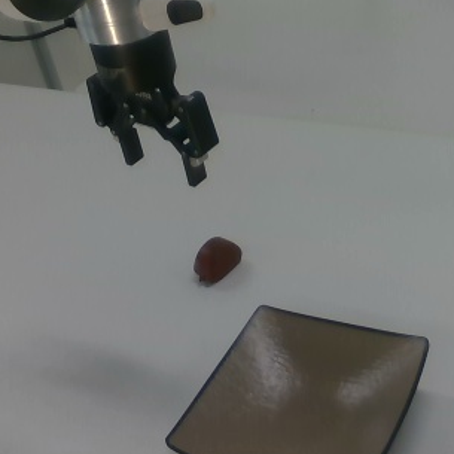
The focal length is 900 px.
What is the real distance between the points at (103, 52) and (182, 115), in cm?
9.3
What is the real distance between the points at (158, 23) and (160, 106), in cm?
8.9
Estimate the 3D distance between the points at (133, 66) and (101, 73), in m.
0.038
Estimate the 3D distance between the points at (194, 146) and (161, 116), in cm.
4.5
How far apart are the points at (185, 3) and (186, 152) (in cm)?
15.0
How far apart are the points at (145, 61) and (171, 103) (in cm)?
5.2
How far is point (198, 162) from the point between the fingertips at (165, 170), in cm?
6.3
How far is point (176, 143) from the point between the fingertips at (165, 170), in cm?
6.8
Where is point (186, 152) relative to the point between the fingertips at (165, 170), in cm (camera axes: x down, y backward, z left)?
-1.8, 6.3, -2.9
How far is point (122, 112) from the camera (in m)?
0.902
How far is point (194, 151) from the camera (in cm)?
87.3
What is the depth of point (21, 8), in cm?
70.7
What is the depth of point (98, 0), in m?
0.792
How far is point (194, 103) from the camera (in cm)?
85.5
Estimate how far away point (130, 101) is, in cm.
89.3
